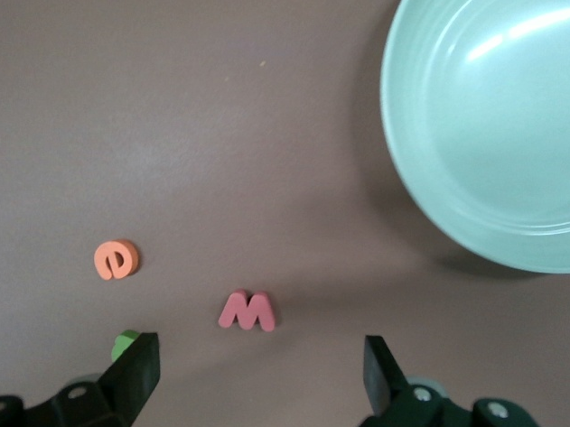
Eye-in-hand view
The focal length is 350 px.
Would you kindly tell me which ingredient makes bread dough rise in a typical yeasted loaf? Yeast
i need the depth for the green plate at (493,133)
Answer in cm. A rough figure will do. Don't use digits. twenty centimetres
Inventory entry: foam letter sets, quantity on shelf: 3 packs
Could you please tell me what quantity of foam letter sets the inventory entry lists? 3 packs
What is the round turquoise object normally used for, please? Serving or holding food
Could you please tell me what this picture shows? A light turquoise plate or shallow bowl, an orange letter, a pink letter and a partly hidden green piece lie on a grey-brown surface, with two black gripper fingers at the bottom edge.
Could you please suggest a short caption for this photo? Gripper above colourful letters and dish
